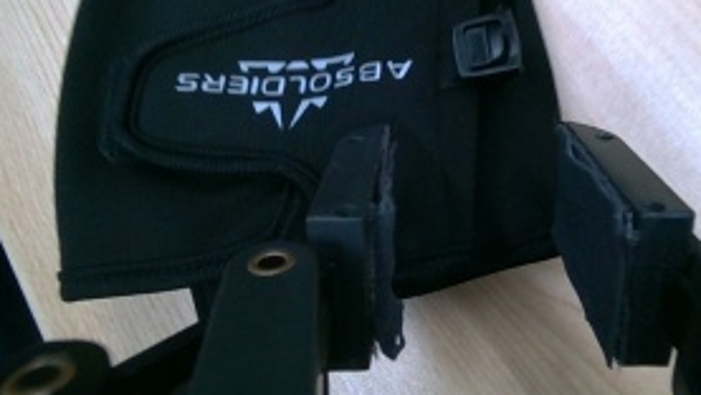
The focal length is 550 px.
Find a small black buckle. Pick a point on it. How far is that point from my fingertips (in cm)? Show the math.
Where the fingertips would meet: at (472, 160), depth ≈ 11.2 cm
Small black buckle: at (484, 36), depth ≈ 10.9 cm
Forward = object depth − fingertip depth = 10.9 − 11.2 = -0.3 cm
Right of the fingertips ≈ 0.2 cm
Down from the fingertips ≈ -2.5 cm
Total distance = √(forward² + right² + down²) = √((-0.3)² + 0.2² + (-2.5)²) = 2.5 cm
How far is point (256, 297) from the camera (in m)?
0.061
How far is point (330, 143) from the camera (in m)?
0.102
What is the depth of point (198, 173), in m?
0.097
